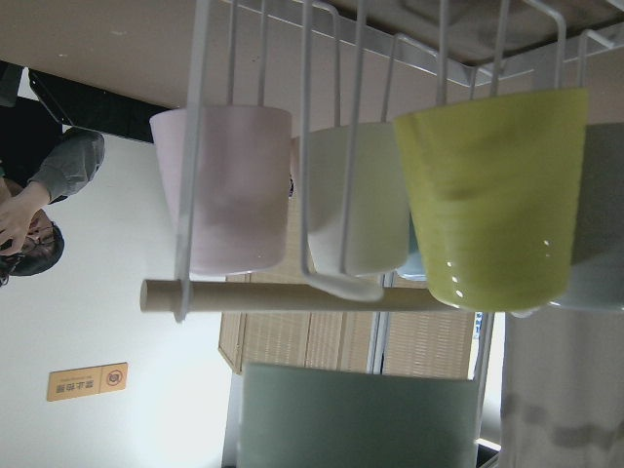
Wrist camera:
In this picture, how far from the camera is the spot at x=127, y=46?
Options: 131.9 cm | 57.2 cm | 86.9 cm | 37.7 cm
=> 37.7 cm
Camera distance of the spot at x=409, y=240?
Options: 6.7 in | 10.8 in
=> 10.8 in
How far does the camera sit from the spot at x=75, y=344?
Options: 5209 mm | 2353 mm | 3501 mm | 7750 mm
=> 2353 mm
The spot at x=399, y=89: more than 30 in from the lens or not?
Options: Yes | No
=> No
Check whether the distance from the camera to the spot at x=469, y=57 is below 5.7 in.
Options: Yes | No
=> No
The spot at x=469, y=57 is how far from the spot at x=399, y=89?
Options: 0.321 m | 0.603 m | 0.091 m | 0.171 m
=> 0.091 m
